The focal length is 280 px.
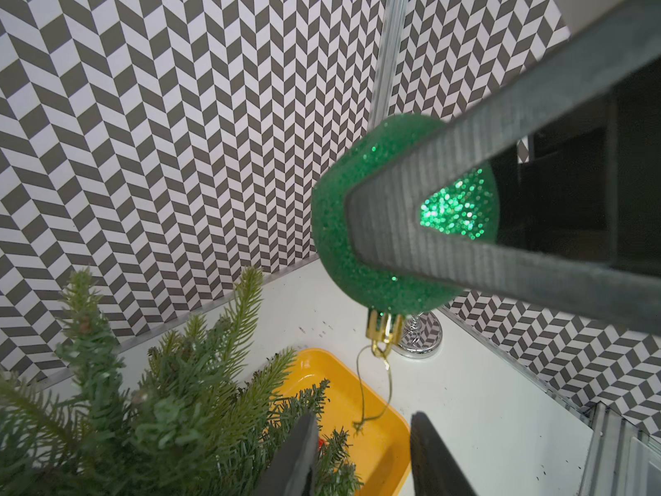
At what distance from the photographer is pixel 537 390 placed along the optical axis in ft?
1.76

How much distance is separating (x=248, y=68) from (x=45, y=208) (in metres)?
0.33

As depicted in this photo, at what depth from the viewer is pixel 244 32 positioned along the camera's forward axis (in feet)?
1.38

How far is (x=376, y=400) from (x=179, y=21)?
571 millimetres

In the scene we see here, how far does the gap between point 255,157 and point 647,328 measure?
0.55 m

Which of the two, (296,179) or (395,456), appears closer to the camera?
(395,456)

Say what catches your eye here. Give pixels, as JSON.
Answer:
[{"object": "green ornament", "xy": [334, 232]}]

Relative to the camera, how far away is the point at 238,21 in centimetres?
40.9

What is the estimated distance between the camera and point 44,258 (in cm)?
40.1

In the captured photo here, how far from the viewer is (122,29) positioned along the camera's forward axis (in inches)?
13.52

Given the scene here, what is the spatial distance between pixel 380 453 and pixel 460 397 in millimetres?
191

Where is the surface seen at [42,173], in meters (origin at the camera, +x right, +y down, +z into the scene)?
(-0.349, -0.083, 0.360)

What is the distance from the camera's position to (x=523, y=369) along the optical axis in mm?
582

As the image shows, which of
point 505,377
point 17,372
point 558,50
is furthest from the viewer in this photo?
point 505,377

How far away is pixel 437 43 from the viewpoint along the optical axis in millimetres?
532

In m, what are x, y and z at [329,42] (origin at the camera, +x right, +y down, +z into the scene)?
(0.000, -0.341, 0.510)

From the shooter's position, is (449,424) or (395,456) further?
(449,424)

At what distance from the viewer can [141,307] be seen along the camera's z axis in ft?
1.72
